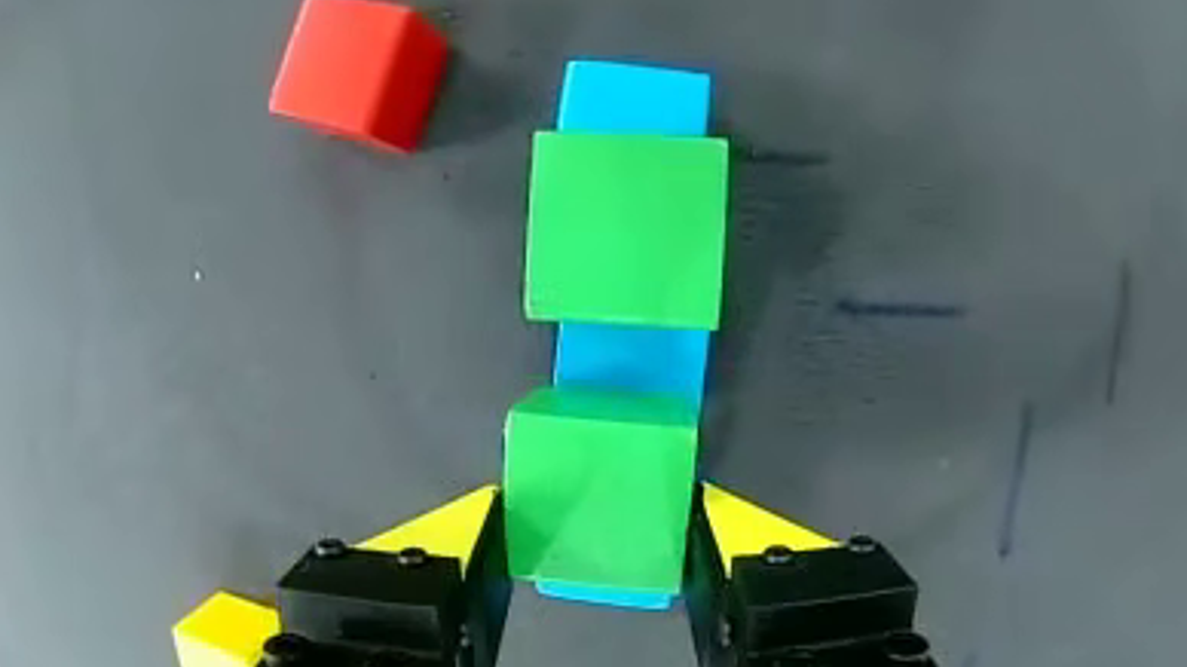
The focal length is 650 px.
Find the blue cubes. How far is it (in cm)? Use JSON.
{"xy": [634, 96], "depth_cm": 12.6}
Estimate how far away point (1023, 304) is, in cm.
14.9
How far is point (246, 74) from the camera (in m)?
0.163
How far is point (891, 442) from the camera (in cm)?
15.2
